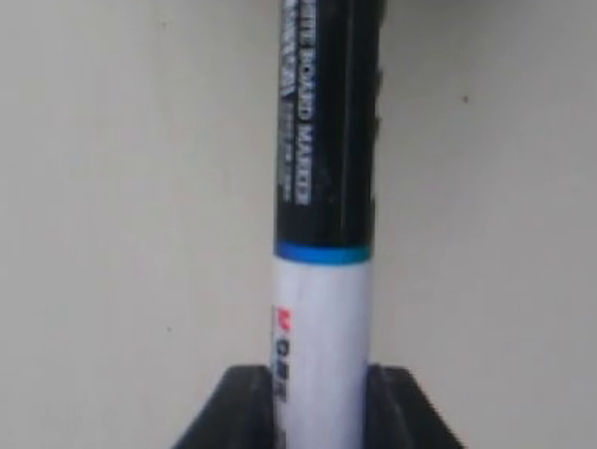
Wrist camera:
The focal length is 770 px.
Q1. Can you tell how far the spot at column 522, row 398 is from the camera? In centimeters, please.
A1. 17.7 cm

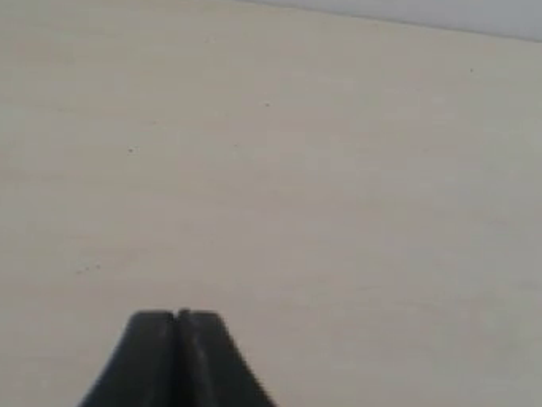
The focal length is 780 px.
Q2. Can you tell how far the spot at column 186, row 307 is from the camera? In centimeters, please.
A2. 36.3 cm

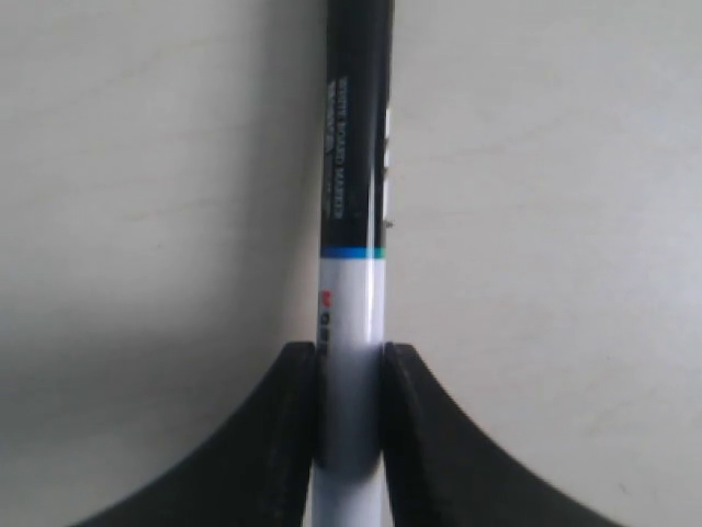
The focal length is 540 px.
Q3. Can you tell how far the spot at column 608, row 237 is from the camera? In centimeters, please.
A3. 14.4 cm

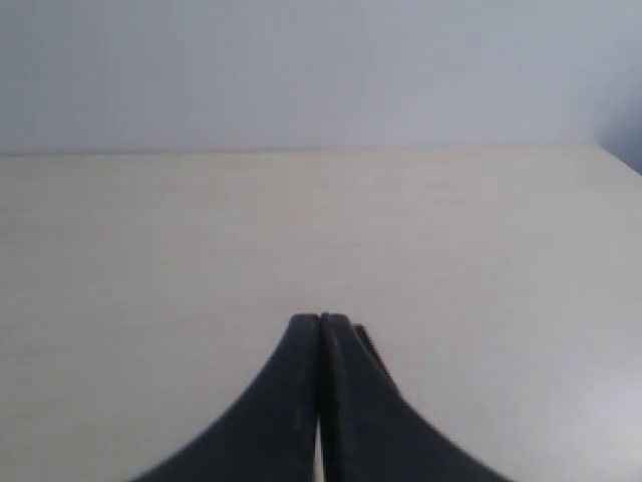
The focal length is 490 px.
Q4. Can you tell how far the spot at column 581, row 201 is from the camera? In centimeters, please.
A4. 77.2 cm

